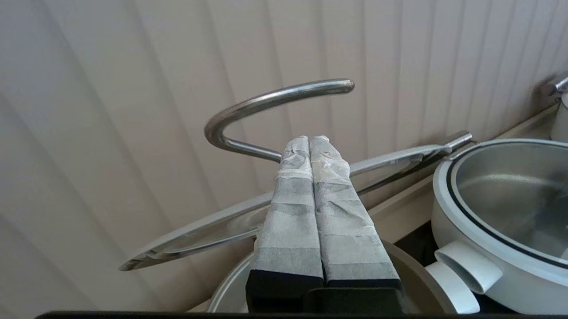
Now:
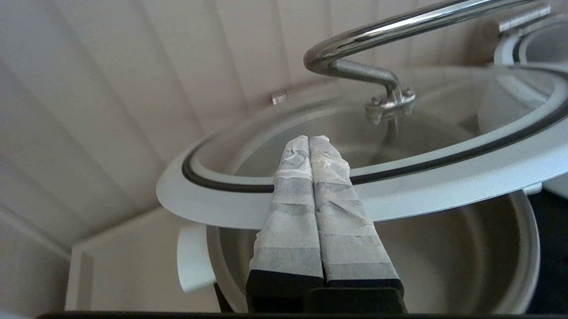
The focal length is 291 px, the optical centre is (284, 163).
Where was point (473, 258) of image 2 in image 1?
out of view
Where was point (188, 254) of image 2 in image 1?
out of view
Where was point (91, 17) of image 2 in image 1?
[96, 186]
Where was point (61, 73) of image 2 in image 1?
[65, 230]
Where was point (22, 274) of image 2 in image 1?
out of view
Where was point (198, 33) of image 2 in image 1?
[184, 184]
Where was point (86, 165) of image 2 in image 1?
[76, 302]
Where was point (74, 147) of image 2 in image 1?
[67, 287]
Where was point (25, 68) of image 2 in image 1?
[34, 232]
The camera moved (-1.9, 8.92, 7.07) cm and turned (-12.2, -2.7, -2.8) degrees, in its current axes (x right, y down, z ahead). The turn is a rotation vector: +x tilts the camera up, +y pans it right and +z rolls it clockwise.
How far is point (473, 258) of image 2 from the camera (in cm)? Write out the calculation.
Same point in image 1: out of view, so can't triangulate
Depth by eye ≈ 31.9 cm
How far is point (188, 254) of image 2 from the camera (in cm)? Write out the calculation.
Same point in image 1: out of view, so can't triangulate
Depth by eye ≈ 31.9 cm
